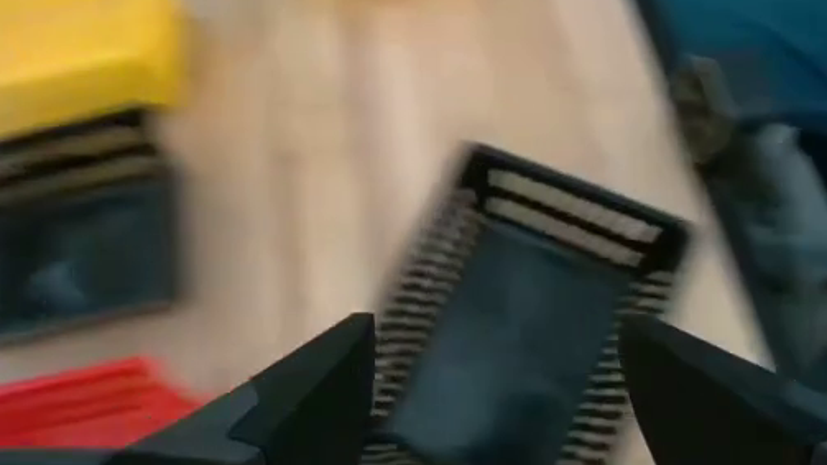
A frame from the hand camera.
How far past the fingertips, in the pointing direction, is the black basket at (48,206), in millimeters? 212
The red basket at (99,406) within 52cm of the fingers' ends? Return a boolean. true
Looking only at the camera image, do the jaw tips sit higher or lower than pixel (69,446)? higher
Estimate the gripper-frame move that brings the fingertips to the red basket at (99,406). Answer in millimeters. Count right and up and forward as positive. (-179, -106, 118)
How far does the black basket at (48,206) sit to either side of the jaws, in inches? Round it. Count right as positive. -10
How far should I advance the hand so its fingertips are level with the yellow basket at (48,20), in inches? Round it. 11
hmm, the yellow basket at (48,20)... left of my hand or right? left
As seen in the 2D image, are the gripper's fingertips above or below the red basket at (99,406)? above
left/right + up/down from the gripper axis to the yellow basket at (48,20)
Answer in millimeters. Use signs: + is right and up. (-275, 77)
